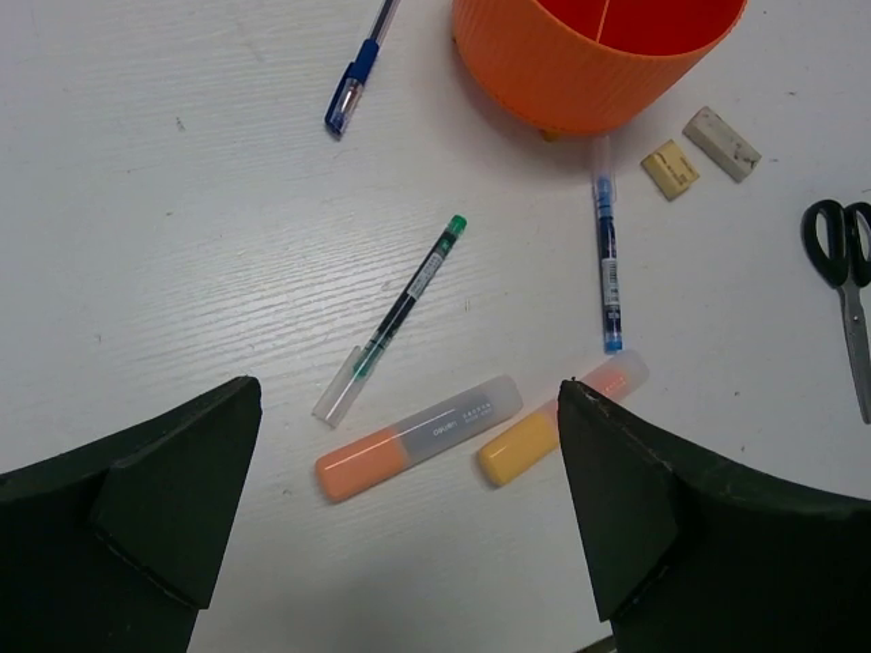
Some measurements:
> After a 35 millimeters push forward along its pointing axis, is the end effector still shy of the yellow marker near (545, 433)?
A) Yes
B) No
A) Yes
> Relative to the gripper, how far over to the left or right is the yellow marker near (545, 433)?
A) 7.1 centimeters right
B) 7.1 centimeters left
A) 7.1 centimeters right
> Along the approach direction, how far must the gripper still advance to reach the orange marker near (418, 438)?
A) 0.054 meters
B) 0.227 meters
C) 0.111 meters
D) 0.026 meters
A) 0.054 meters
